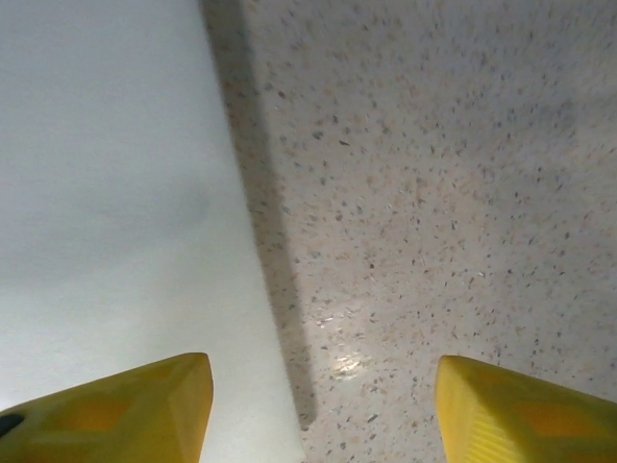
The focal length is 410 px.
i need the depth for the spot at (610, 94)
Approx. 0.226 metres.

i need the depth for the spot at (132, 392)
Approx. 0.073 metres.

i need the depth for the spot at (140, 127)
Approx. 0.139 metres.

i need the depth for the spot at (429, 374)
Approx. 0.198 metres.

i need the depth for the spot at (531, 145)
Approx. 0.208 metres.

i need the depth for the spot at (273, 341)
Approx. 0.166 metres.

